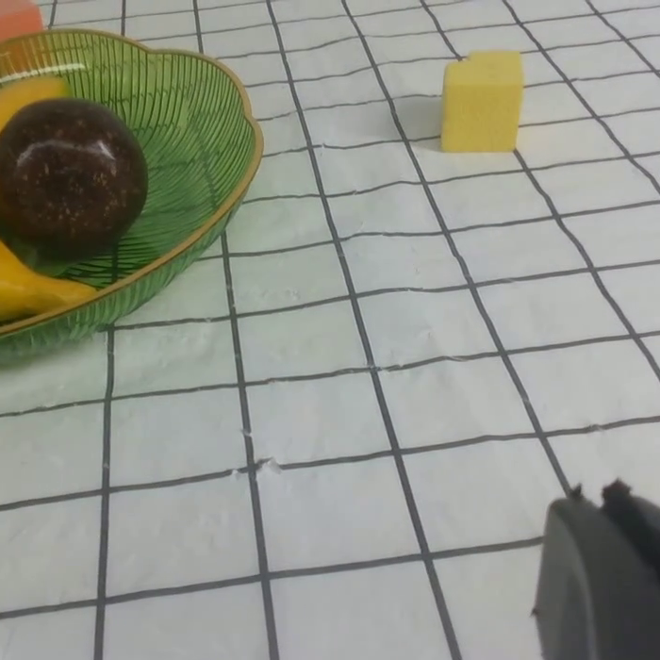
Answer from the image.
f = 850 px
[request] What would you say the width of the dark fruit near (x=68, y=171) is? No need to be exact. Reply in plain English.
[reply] Width-wise, the dark fruit near (x=68, y=171) comes in at 6 centimetres.
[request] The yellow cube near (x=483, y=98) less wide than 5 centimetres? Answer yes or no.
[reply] yes
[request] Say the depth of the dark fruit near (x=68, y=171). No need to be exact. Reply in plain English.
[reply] The distance between the lens and the dark fruit near (x=68, y=171) is 33 centimetres.
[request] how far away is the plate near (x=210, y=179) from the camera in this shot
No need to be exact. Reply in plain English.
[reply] The camera is separated from the plate near (x=210, y=179) by 39 centimetres.
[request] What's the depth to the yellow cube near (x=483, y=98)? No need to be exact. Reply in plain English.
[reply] From the viewpoint of this photo, the yellow cube near (x=483, y=98) is 39 centimetres away.
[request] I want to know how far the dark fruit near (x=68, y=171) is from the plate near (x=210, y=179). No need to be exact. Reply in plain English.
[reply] A string stretched from the dark fruit near (x=68, y=171) to the plate near (x=210, y=179) would measure 8 centimetres.
